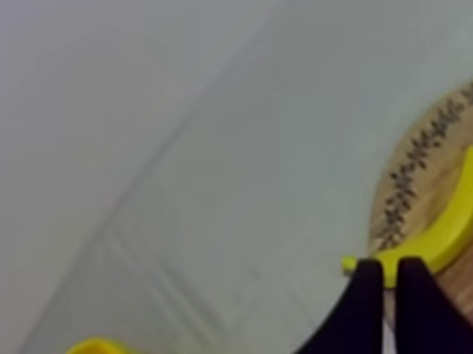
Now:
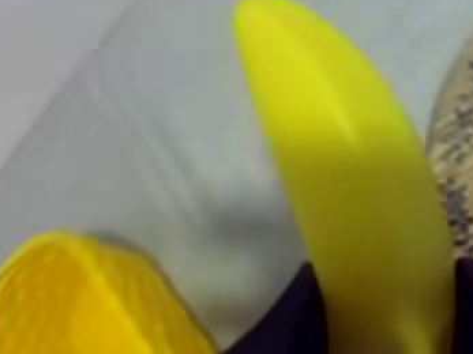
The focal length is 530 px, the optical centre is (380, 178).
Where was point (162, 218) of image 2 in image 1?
[180, 335]
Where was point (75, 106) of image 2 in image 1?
[103, 260]
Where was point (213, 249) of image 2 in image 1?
[222, 353]
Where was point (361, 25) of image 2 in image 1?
[311, 165]
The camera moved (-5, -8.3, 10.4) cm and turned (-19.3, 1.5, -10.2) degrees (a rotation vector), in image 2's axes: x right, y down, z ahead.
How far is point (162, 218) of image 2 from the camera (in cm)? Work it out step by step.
Match in image 1: (180, 335)
Lens distortion: too large to triangulate
Depth by eye ≈ 41.1 cm
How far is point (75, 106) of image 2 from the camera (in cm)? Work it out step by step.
Match in image 1: (103, 260)
Lens distortion: too large to triangulate
Depth by eye ≈ 43.8 cm
